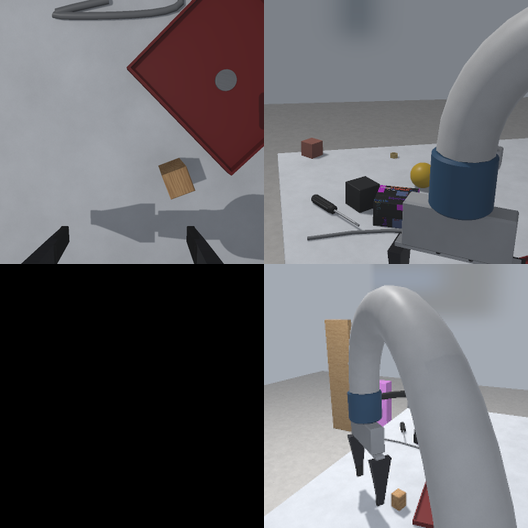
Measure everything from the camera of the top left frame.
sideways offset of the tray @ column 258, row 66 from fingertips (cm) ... right by 12.6
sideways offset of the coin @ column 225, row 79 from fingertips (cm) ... right by 9.4
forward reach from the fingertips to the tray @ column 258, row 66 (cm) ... 3.0
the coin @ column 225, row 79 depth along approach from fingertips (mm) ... 28
